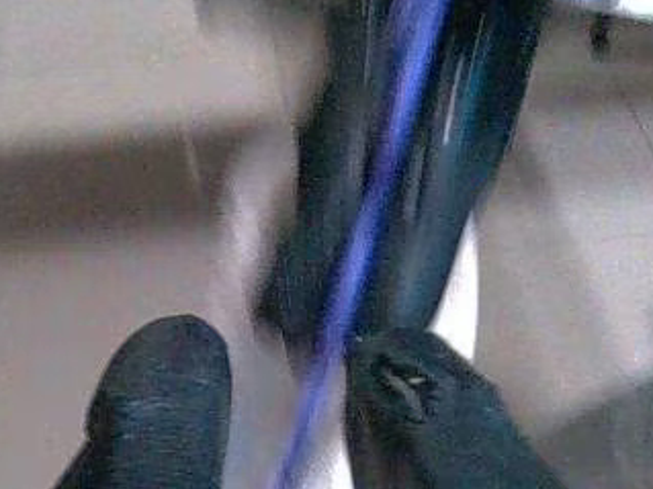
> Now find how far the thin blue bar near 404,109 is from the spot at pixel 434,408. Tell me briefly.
Close to 4.4 cm.
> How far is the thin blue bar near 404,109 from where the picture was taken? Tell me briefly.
Close to 10.8 cm.
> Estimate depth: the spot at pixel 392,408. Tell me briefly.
About 7.9 cm from the camera.
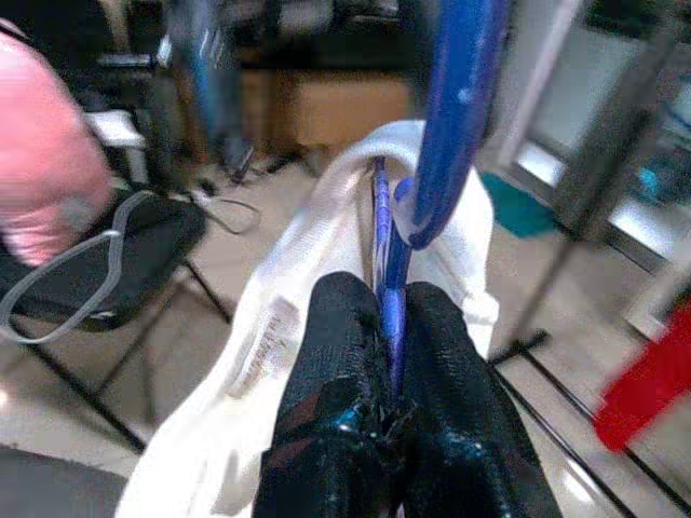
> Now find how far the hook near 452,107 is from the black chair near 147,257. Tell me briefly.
Close to 84.0 cm.
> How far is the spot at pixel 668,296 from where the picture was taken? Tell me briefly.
Close to 119.6 cm.
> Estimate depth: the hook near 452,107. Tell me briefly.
About 6.0 cm from the camera.
